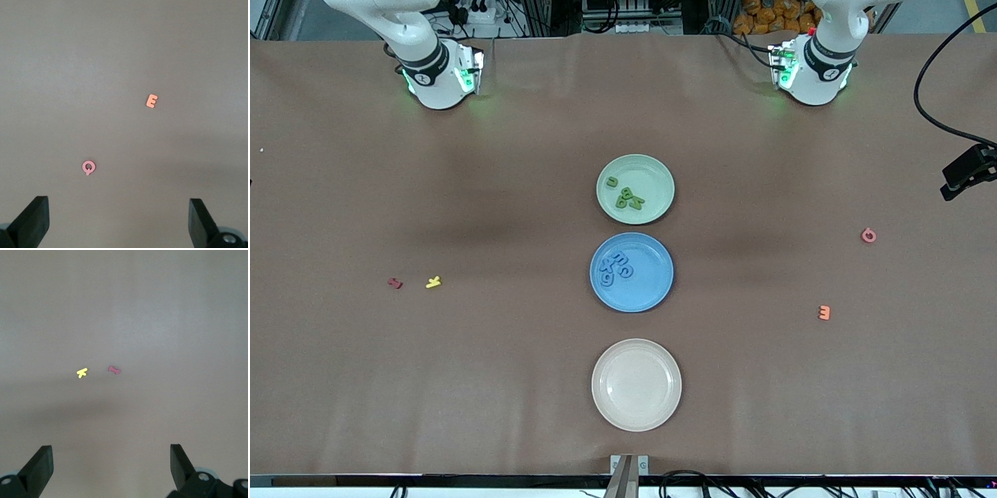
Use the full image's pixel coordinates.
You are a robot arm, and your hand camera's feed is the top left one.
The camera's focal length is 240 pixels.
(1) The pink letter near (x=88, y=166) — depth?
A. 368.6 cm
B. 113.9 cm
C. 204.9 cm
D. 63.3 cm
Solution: D.
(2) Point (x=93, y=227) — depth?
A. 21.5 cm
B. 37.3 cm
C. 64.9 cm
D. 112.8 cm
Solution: C.
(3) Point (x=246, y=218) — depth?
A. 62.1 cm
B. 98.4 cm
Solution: A.
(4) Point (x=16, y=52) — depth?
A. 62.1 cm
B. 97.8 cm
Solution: A.
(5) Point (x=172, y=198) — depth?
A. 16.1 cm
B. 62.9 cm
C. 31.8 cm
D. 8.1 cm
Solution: B.
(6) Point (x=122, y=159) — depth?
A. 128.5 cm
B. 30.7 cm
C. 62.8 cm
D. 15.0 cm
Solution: C.
